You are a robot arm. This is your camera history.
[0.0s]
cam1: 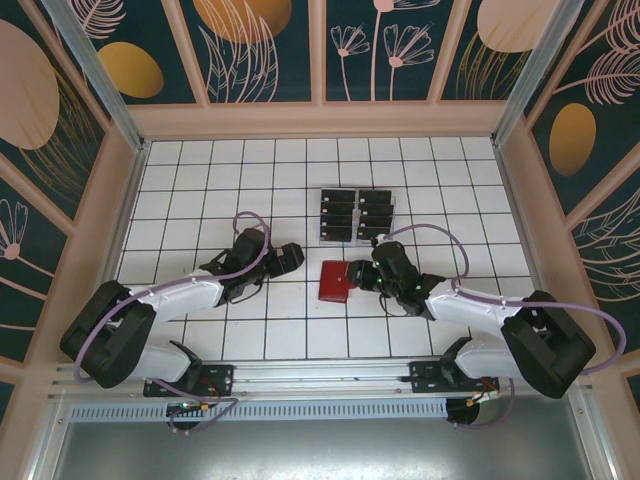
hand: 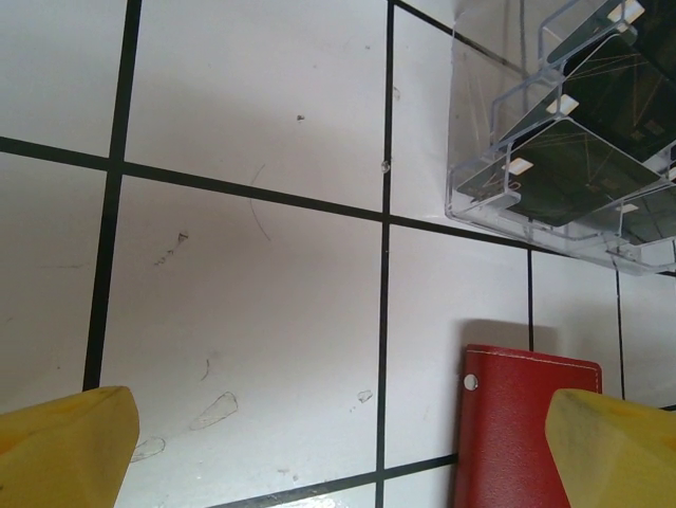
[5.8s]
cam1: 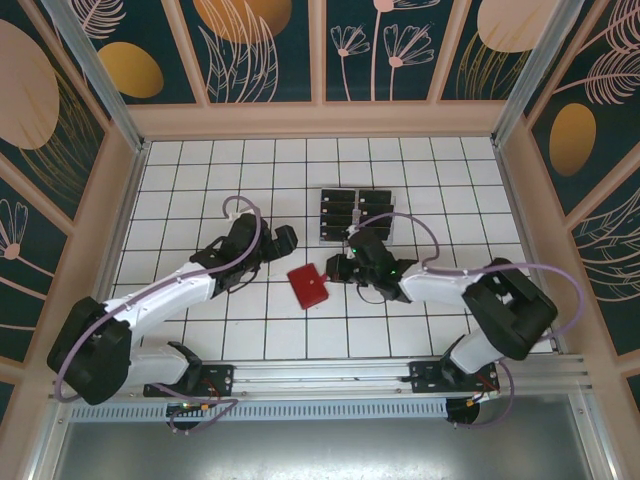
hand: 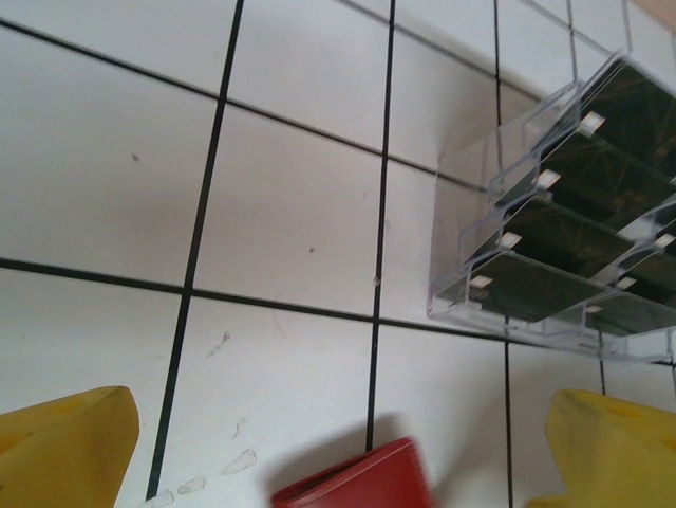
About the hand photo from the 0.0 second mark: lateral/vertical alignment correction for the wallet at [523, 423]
3.1 inches right and 2.7 inches down.

